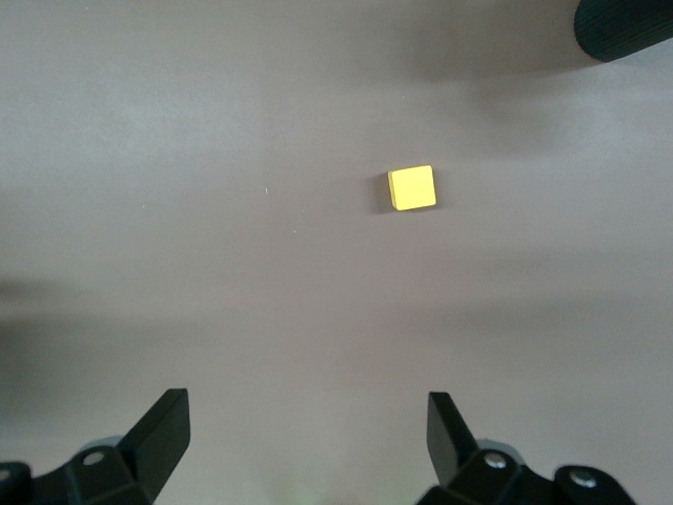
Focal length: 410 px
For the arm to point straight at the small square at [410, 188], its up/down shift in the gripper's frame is 10 cm up.
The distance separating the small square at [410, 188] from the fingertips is 38 cm.
